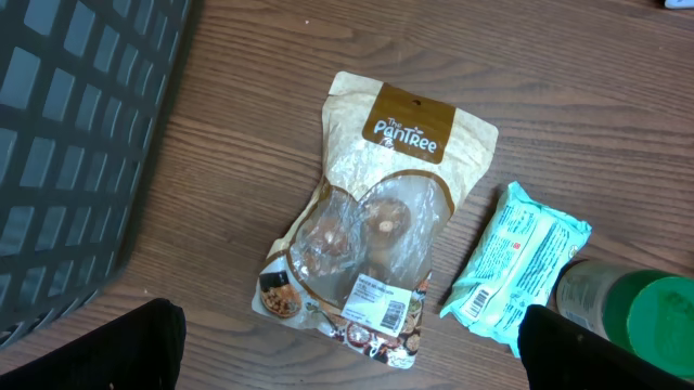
From the tips of the fingers, how far is it to the tan snack pouch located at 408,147?
a) 0.07 m
b) 0.21 m
c) 0.12 m

b)

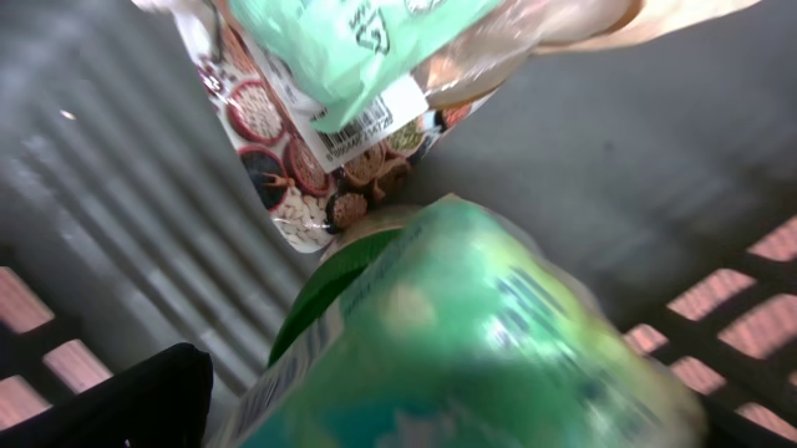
From the tips of the fingers, how far is it to the pale teal packet located at 350,44?
a) 0.03 m
b) 0.08 m
c) 0.12 m
d) 0.05 m

b)

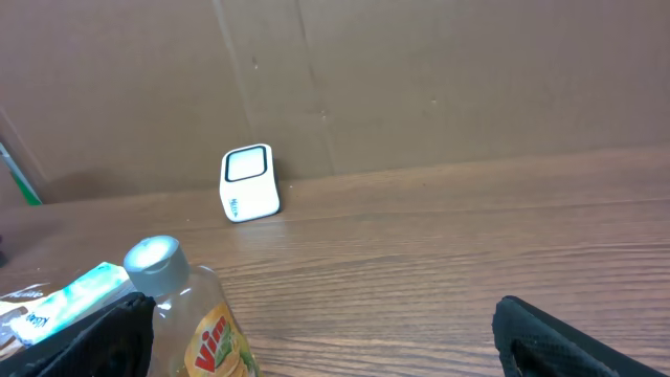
From the tips of the fingers, how far is it to the bottle?
a) 0.09 m
b) 0.15 m
c) 0.26 m

b)

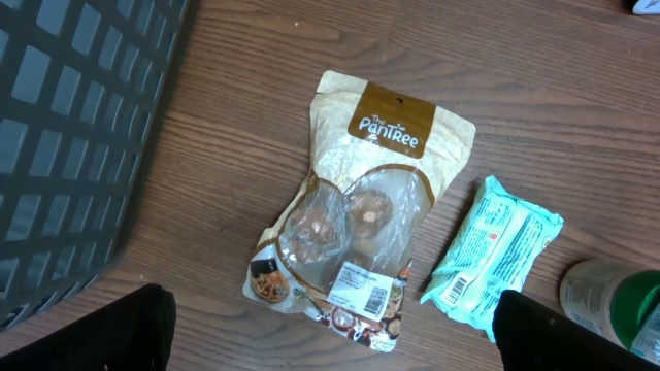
From the tips of the fingers, how far is it to the grey basket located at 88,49?
a) 0.40 m
b) 0.78 m
c) 0.20 m

c)

